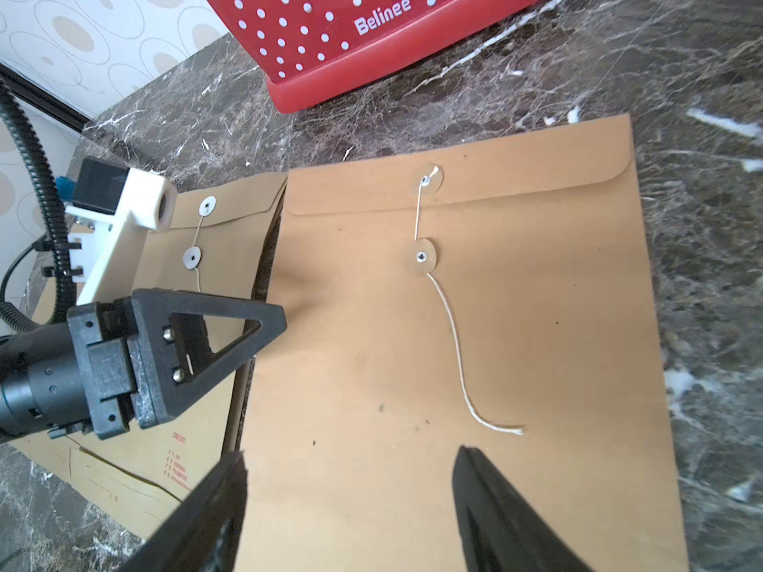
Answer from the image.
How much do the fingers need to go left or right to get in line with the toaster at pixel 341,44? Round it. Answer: left by 1 cm
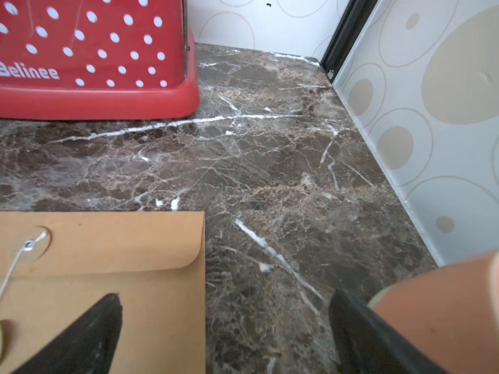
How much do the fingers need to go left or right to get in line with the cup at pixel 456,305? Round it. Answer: right by 10 cm
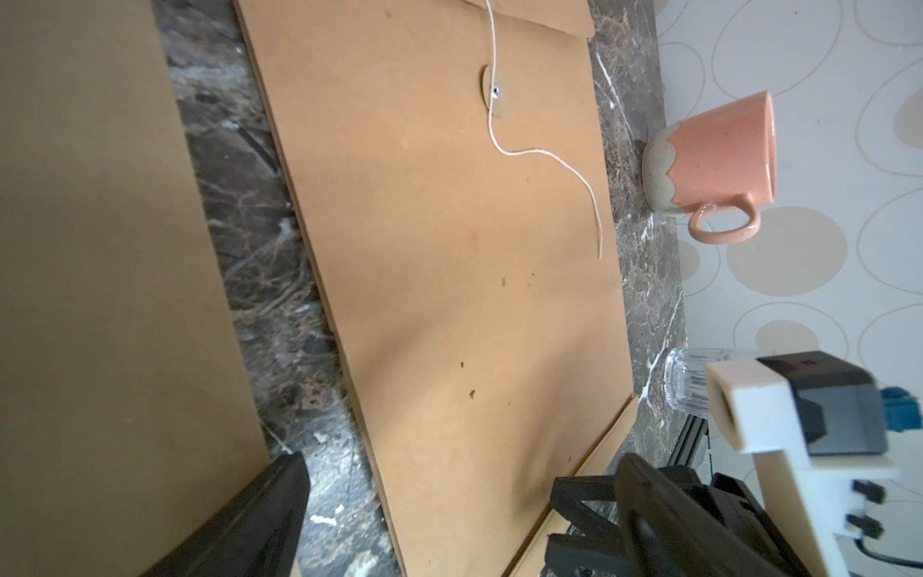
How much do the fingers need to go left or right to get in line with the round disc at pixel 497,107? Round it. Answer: right by 2 cm
